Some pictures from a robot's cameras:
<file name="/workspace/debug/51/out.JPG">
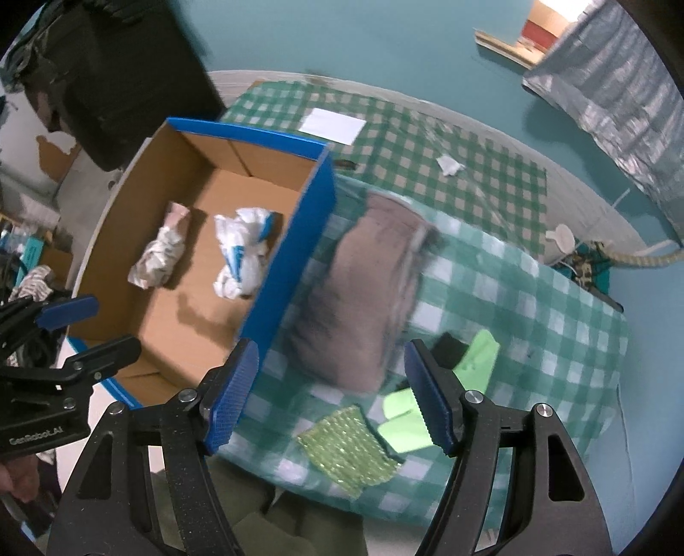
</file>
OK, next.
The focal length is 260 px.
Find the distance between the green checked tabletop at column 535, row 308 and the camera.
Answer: 10.6 in
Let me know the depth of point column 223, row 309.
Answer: 11.7 in
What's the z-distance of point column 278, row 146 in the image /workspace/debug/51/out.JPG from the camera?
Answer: 9.0 in
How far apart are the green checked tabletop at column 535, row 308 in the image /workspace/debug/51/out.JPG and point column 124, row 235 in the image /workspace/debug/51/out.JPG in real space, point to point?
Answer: 21.2 in
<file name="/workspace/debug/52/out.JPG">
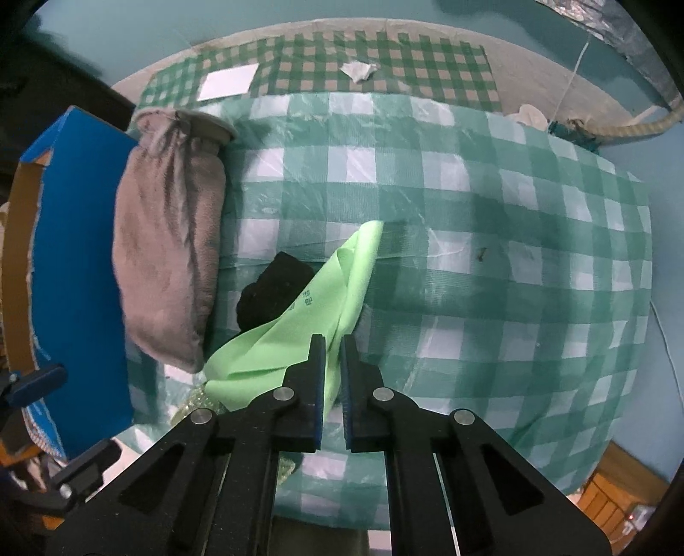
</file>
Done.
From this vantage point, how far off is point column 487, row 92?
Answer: 17.9 in
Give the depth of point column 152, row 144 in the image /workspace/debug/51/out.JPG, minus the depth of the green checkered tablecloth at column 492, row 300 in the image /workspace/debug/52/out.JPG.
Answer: 3.0 in
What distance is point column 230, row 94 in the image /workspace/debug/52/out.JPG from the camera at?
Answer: 22.5 in
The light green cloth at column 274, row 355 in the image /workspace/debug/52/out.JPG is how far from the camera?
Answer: 5.2 in
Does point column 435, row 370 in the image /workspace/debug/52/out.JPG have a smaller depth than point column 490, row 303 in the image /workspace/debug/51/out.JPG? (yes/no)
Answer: yes
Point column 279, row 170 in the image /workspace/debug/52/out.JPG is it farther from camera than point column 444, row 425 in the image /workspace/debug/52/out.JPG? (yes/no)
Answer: yes
